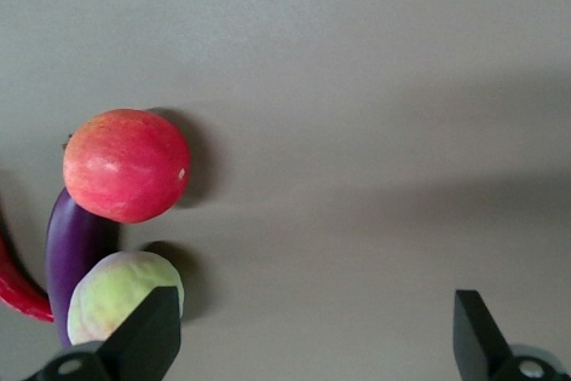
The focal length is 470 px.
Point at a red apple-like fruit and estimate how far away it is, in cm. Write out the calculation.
Position in the image: (126, 159)
Opposite edges: (126, 109), (126, 223)
Size in the image = 223 - 109 = 114 px
Real size ≈ 7.6 cm
Depth = focal length · real size / size in the image = 470 · 7.6 / 114 = 31.3 cm
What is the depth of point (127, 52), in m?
0.346
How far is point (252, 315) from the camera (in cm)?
37.8
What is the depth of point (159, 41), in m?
0.340
